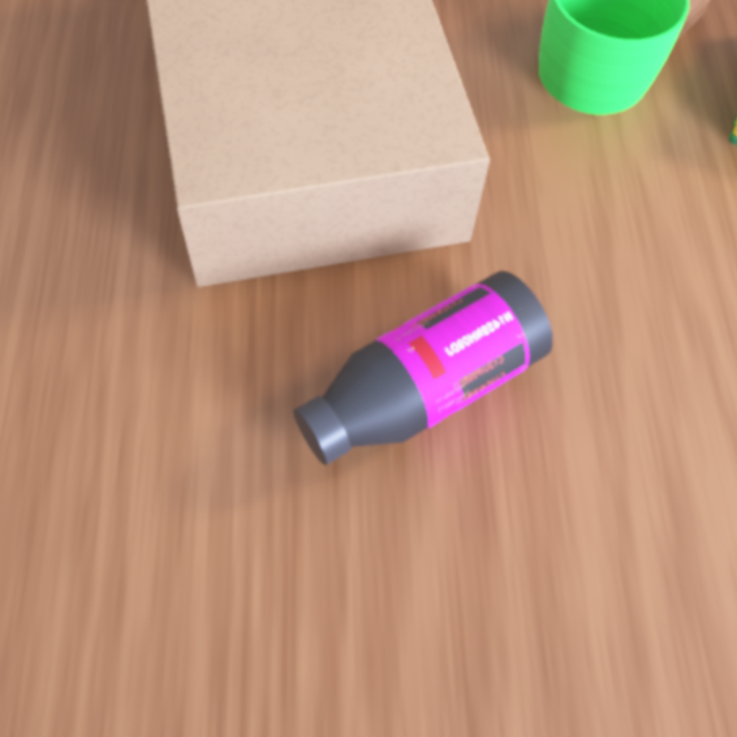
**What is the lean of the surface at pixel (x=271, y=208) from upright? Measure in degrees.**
0°.

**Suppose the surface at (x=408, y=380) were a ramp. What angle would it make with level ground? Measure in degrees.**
20°.

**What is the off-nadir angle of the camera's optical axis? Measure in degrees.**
27°.

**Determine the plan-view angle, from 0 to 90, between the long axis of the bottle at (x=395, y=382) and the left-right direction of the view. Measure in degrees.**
33°.

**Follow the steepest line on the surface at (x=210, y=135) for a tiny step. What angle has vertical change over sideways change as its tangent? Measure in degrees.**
0°.

